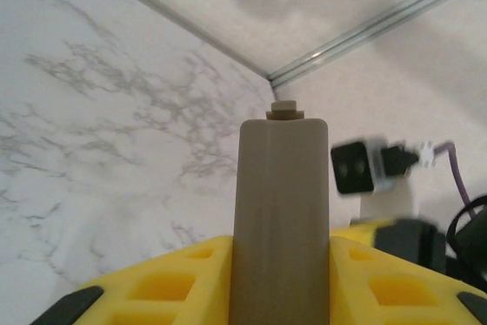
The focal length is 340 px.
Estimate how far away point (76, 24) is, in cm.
37.4
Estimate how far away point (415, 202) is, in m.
0.234
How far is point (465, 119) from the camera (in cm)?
68.2
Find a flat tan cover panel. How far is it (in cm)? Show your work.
Location: (280, 237)
Edges: (234, 226), (329, 226)
Span in the image = 329 - 234 = 95 px
Physical span: about 2.3 cm
Distance from the camera = focal length * physical span / span in the image = 340 * 2.3 / 95 = 8.2 cm
